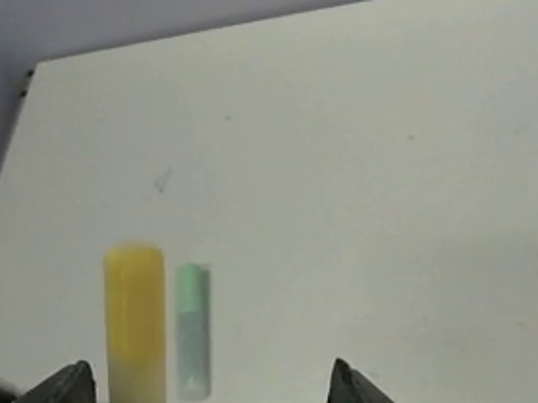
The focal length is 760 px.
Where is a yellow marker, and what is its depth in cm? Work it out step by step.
Location: (135, 265)
Edge pixels: (109, 342), (165, 341)
Apparent size = sqrt((165 - 109)^2 + (342 - 341)^2) = 56 px
Actual size: about 2.2 cm
Distance from the camera = focal length * actual size / apparent size = 760 * 2.2 / 56 = 29.9 cm
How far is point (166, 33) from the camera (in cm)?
80.6
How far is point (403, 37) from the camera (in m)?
0.647
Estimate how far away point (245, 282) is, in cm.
64.0
